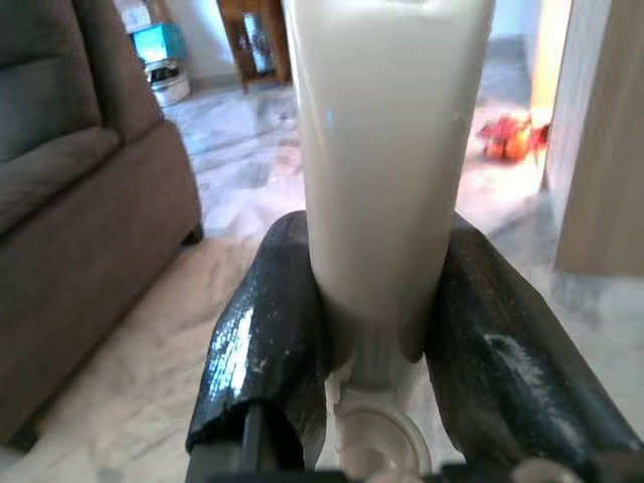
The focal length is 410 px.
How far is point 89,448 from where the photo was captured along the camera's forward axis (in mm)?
938

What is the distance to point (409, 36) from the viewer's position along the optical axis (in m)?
0.079

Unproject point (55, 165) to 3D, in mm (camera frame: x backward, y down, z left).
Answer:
(-926, -163, 609)

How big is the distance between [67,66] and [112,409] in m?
0.836

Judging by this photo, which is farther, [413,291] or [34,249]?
[34,249]

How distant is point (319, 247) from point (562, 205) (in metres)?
1.152

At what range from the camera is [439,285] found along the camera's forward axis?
0.220ft

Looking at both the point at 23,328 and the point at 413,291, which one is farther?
the point at 23,328

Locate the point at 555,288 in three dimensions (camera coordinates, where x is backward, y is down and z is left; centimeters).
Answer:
(-103.7, 13.1, -59.2)

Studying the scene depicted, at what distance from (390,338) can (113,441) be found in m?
1.103

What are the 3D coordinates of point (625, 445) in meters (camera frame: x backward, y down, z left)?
(-0.079, 0.040, -0.058)

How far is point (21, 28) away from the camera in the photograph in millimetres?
904

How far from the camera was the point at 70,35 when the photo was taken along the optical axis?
3.156 feet

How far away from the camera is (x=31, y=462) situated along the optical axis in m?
0.940

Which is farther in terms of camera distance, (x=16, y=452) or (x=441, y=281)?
(x=16, y=452)

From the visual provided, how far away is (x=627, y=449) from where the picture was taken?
0.080m

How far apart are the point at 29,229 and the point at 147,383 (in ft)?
1.531

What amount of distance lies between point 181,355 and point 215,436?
1106mm

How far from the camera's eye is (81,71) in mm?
992

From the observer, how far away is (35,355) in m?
0.905

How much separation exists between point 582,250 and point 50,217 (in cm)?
125.0
